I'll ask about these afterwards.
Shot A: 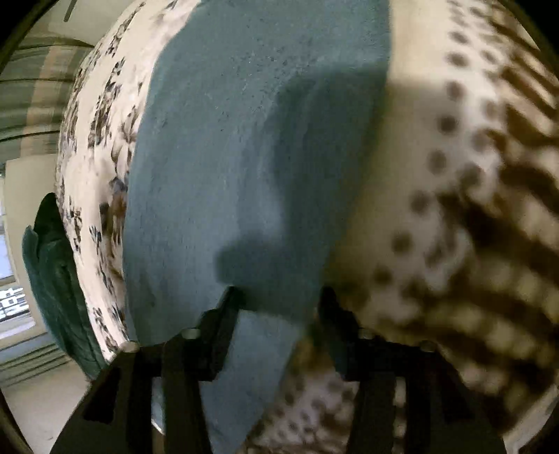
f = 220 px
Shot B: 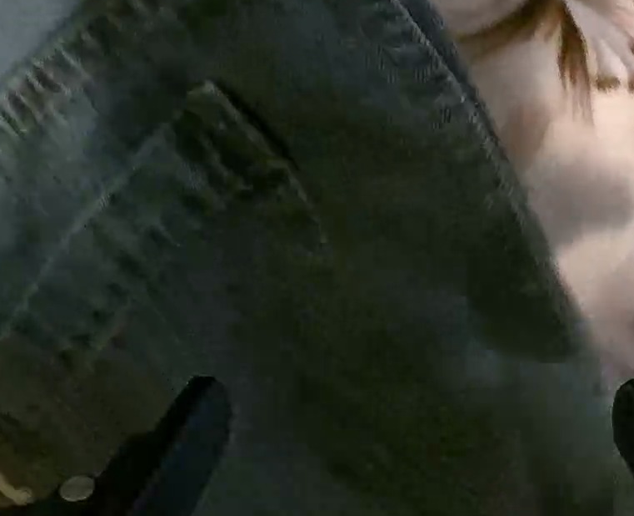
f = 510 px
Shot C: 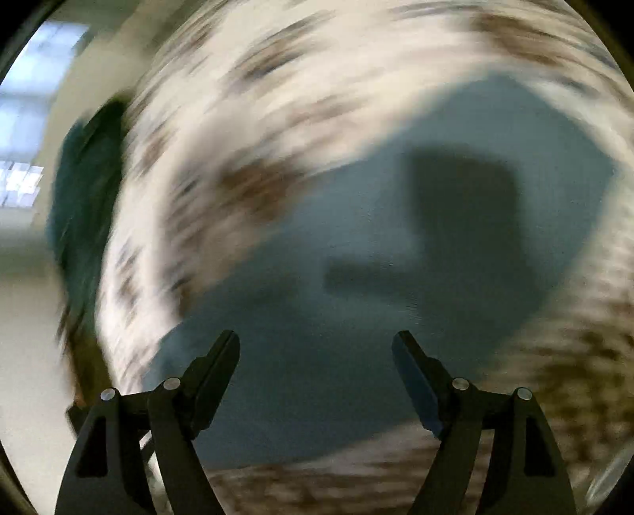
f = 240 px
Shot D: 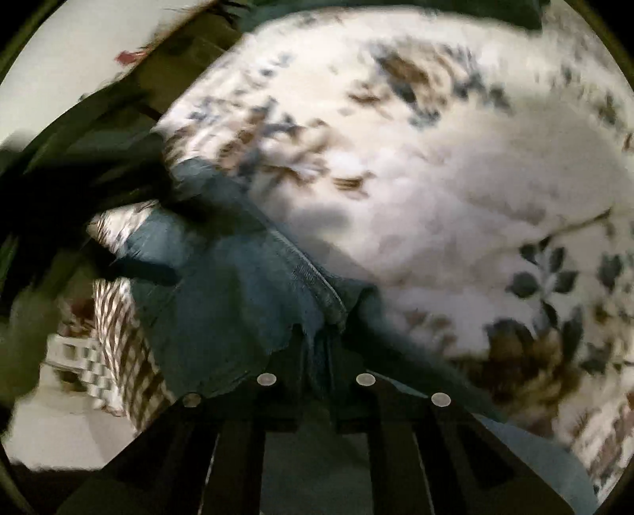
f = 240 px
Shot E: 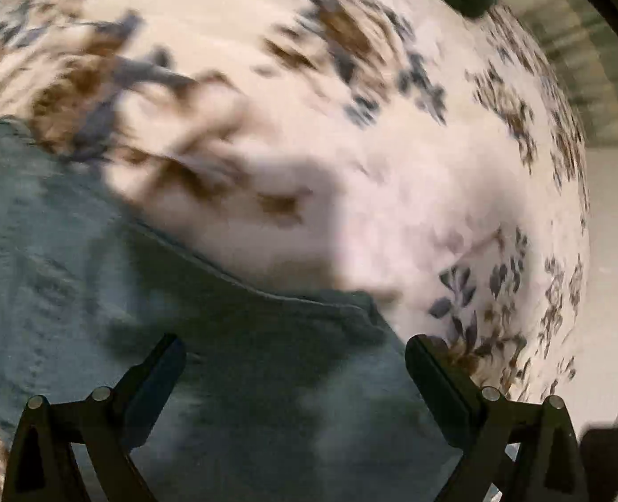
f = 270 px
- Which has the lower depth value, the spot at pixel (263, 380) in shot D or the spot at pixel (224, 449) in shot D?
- The spot at pixel (224, 449) in shot D
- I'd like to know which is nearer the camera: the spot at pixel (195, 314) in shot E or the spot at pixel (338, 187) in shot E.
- The spot at pixel (195, 314) in shot E
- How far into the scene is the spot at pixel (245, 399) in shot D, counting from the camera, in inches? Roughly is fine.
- 3 inches
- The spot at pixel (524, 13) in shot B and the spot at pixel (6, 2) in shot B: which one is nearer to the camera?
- The spot at pixel (6, 2) in shot B
